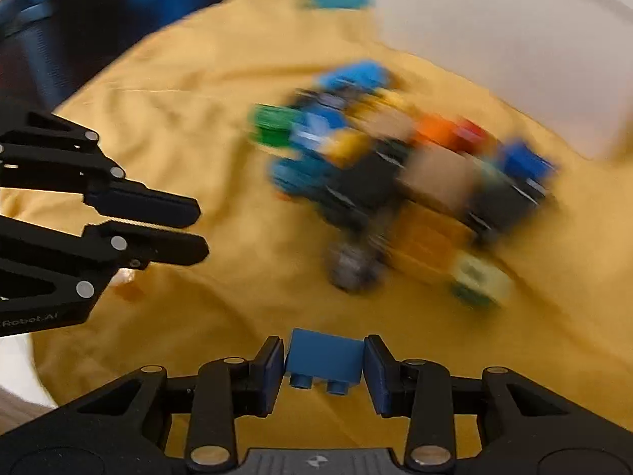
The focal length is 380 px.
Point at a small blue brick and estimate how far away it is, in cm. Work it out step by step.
Location: (324, 356)
Endpoints: (321, 381), (329, 334)
Size in pixels = √((329 - 321)² + (381 - 334)²) = 48 px
Actual size ≈ 1.8 cm
Distance from the camera = focal length · actual size / size in pixels = 380 · 1.8 / 48 = 14.2 cm
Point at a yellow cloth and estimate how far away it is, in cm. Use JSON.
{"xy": [177, 84], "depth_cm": 30.9}
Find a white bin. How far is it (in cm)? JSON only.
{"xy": [519, 55], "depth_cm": 21.7}
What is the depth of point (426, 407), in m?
0.075
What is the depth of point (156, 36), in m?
0.371
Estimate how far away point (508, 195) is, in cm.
19.5
